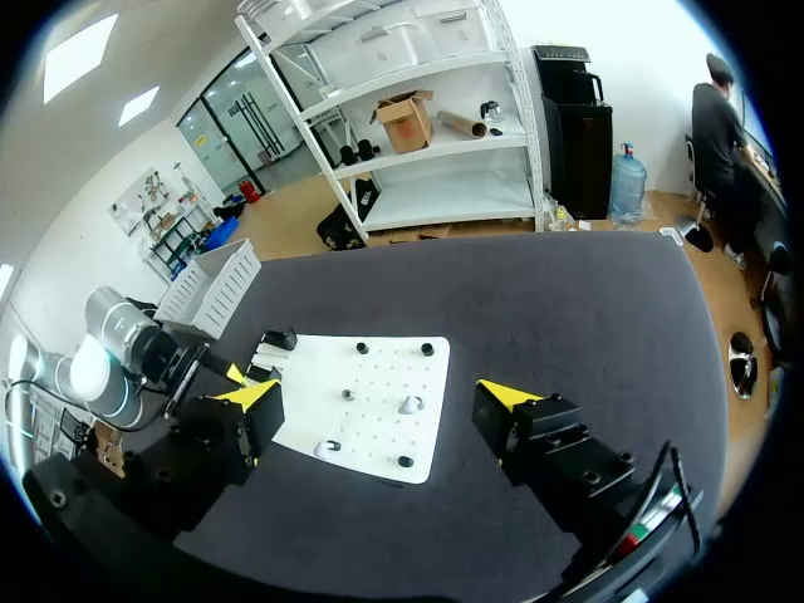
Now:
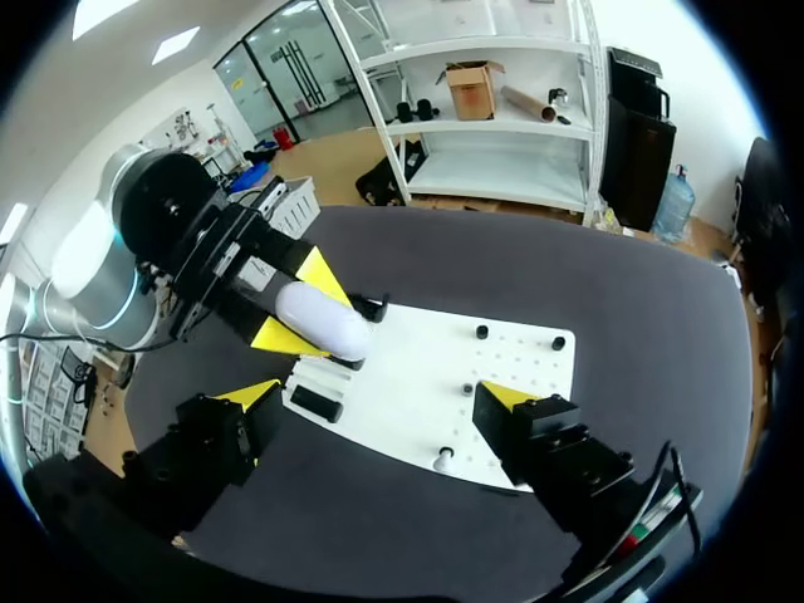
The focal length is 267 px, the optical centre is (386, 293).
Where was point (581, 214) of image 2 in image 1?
[532, 218]
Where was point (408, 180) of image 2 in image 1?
[363, 219]
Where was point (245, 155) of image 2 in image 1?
[215, 211]
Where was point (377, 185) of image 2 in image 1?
[334, 228]
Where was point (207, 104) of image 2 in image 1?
[174, 163]
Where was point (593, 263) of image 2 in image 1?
[477, 269]
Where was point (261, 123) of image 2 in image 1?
[227, 178]
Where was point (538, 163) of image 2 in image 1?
[485, 179]
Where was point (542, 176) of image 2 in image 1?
[489, 191]
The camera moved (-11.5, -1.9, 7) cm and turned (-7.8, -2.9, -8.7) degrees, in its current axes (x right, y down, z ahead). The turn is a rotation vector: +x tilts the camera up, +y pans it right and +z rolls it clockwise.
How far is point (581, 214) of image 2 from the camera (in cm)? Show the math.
In image 1: (532, 218)
Lens distortion: too large to triangulate
Depth by eye ≈ 119.1 cm
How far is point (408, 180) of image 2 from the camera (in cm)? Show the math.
In image 1: (363, 219)
Lens distortion: too large to triangulate
Depth by eye ≈ 160.8 cm
